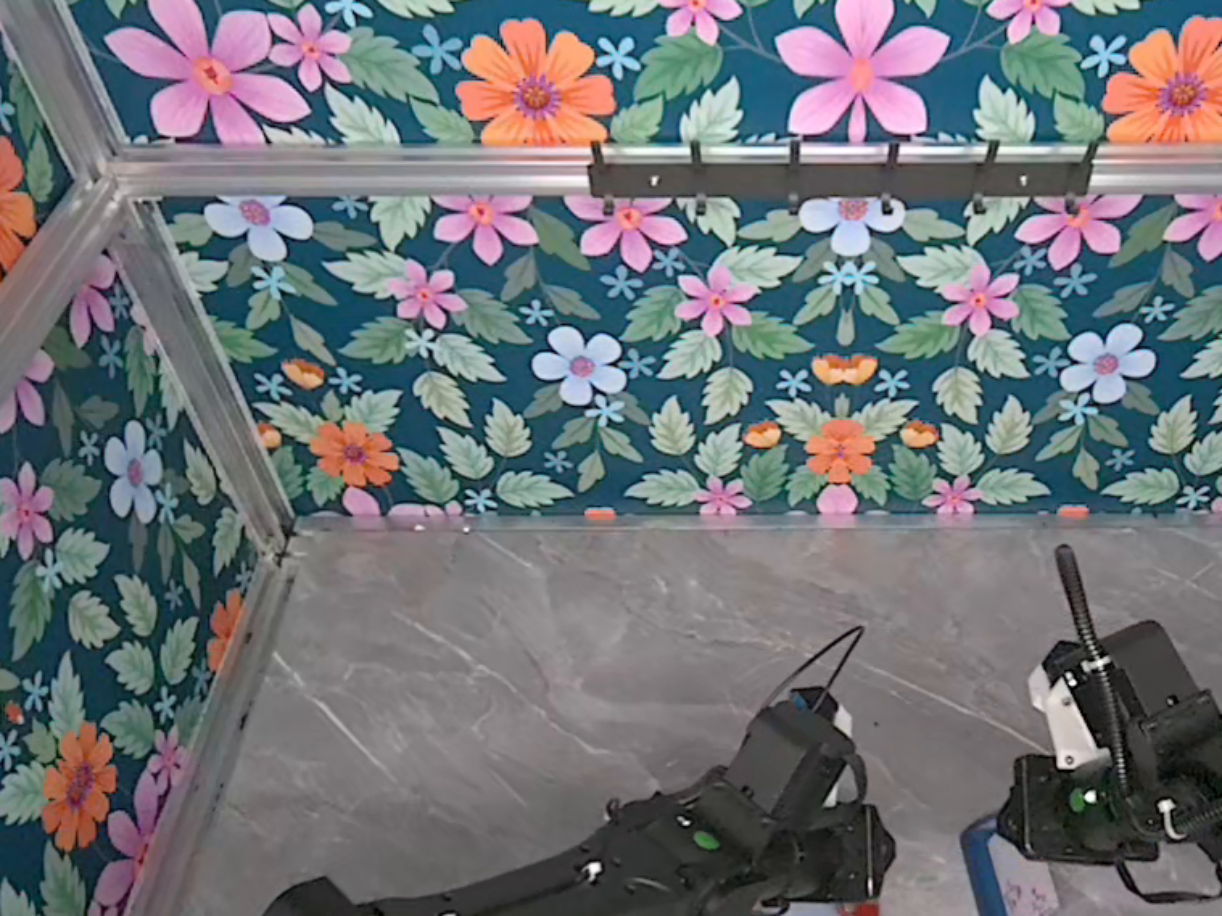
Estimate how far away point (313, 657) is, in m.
1.14
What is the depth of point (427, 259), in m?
1.03
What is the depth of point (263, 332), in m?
1.09
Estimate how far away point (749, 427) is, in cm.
118.0
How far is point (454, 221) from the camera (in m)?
1.00
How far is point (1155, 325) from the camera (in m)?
1.09
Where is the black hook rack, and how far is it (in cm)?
(606, 181), 93.4 cm
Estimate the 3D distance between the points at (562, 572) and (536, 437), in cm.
13.9
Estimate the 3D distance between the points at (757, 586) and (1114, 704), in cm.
55.6
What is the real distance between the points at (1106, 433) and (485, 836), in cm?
71.6
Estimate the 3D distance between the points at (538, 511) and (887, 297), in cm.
44.4
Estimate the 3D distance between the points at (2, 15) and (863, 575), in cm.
83.1
